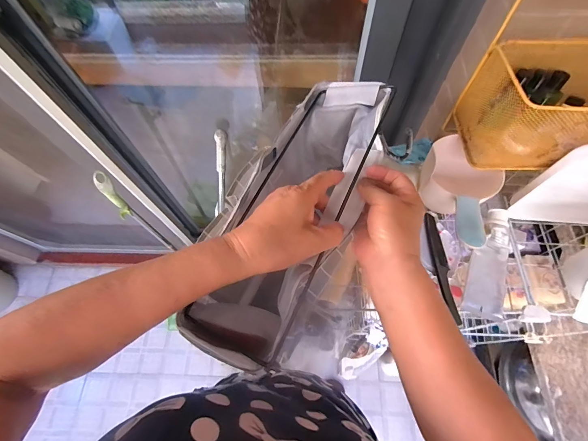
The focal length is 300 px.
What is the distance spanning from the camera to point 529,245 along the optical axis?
688 mm

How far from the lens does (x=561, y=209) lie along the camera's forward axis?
49.5 cm

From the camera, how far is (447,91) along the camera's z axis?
51.8 centimetres

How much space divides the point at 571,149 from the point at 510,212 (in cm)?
12.1

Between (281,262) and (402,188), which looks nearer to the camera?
(281,262)

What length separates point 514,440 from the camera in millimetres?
224

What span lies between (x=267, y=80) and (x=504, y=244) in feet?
3.88

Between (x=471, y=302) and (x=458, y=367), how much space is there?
0.24 m

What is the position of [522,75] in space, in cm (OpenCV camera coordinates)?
(30.4, -19.2, 40.0)

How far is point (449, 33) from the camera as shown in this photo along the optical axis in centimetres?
47.6

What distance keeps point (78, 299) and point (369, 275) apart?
0.25 m

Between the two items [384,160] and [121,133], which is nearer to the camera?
[384,160]

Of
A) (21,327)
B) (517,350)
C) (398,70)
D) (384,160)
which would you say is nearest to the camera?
(21,327)

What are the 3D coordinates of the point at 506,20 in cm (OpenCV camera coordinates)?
(25.6, -24.1, 36.2)

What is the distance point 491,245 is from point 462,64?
0.29m

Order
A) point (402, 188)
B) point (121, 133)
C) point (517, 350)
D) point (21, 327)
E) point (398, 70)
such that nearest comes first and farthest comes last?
point (21, 327)
point (402, 188)
point (398, 70)
point (121, 133)
point (517, 350)

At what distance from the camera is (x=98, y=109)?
2.518 feet

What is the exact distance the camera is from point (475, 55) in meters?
0.45

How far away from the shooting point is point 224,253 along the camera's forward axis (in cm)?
26.2

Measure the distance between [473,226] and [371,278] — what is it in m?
0.19

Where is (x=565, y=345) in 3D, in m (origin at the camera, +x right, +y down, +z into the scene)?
(0.581, 0.268, 0.645)

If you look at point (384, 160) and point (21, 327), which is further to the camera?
point (384, 160)

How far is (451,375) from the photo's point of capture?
25.0 cm
